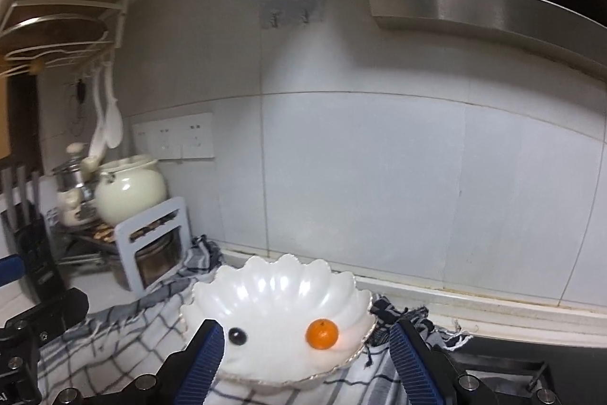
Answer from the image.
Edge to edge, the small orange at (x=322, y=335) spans 1.8in.
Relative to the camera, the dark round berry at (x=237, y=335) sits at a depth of 16.1in.
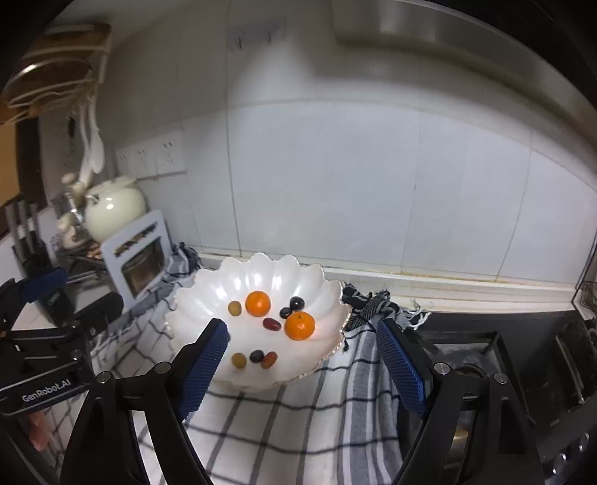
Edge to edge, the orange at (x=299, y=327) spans 1.8in.
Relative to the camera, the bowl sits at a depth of 17.5in.
